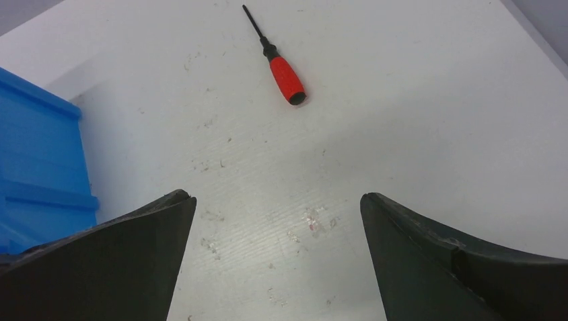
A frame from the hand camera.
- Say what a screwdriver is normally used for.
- It is used for tightening or loosening screws.
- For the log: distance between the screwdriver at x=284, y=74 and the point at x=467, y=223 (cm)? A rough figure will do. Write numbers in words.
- twenty-two centimetres
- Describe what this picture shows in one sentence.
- A screwdriver with a red and black handle lies on a scuffed, pale surface, with part of a blue plastic container at the left and two dark gripper fingers at the bottom.
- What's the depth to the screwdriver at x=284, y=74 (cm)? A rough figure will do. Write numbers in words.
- thirty centimetres
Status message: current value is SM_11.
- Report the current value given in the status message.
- The current value is SM_11.
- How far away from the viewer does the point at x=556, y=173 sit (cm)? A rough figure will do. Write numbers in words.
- twenty-four centimetres
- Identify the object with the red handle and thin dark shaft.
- It is a screwdriver.
